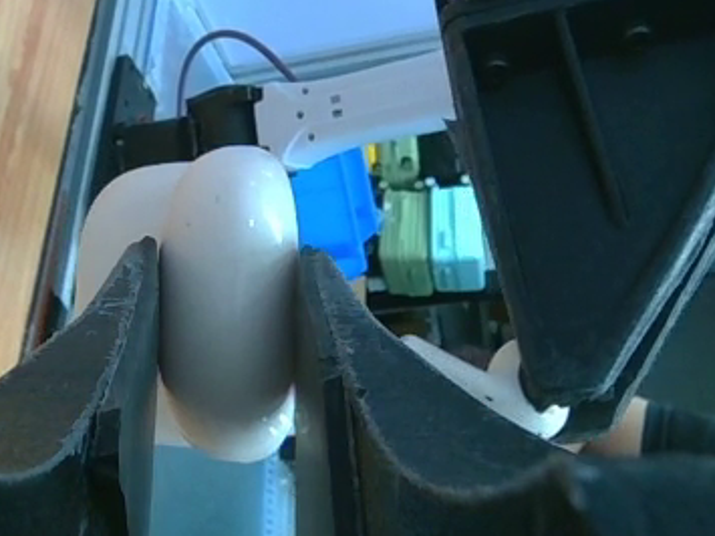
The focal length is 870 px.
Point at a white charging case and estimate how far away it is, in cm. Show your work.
Location: (232, 301)
Endpoints: (229, 148), (229, 460)
Size in pixels = 460 - 148 = 312 px
Actual size ~ 5.1 cm
Distance = focal length * actual size / size in pixels = 870 * 5.1 / 312 = 14.2 cm
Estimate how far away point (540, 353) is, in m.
0.150
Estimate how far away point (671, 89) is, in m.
0.173
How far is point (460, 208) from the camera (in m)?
4.355
